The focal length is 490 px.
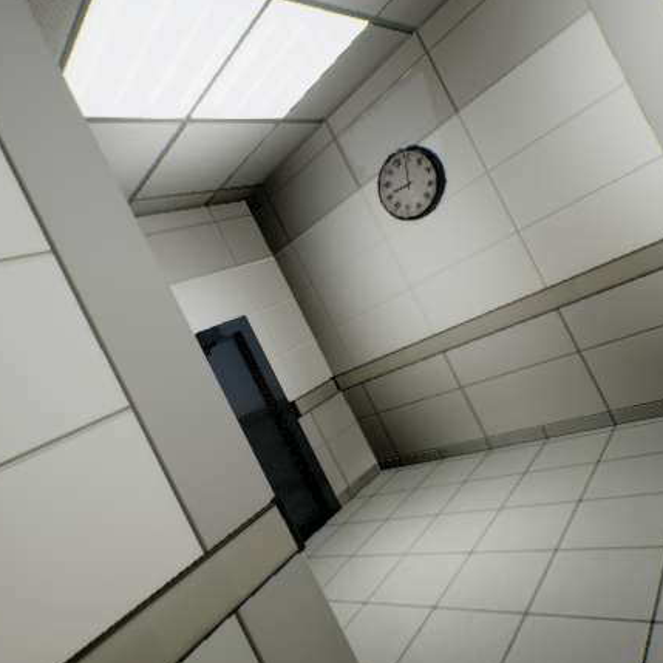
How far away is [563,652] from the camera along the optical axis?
2.00 metres

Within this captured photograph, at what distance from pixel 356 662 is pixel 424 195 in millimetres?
3480

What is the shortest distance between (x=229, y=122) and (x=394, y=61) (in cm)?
142

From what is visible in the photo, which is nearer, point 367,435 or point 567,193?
point 567,193

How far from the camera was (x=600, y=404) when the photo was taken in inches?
155

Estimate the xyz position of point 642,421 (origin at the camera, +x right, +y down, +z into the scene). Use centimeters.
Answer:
(219, 66, 378)

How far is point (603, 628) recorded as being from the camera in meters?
2.05

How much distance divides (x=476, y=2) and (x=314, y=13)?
1304mm

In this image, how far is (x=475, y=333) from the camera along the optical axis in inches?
169

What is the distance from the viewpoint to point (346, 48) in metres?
3.67

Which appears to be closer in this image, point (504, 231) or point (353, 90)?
point (504, 231)

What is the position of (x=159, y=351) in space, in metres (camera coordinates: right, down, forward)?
(-0.53, 0.06, 1.45)

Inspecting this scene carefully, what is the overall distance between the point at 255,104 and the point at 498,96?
1.72 metres

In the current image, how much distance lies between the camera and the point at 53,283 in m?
1.32

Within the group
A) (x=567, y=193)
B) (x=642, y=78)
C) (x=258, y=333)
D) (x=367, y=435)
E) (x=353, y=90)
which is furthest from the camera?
(x=367, y=435)

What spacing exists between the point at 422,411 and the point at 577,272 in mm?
1828

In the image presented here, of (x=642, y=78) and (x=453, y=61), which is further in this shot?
(x=453, y=61)

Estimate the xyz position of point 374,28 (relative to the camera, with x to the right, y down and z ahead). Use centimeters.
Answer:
(27, -206, 360)

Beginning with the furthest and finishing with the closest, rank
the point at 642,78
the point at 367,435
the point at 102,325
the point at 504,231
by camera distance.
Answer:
1. the point at 367,435
2. the point at 504,231
3. the point at 642,78
4. the point at 102,325

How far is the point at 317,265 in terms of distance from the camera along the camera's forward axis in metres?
5.11

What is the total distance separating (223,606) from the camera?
1279 mm

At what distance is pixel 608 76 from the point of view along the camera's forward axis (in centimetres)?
340

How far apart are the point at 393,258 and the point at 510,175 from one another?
3.78ft
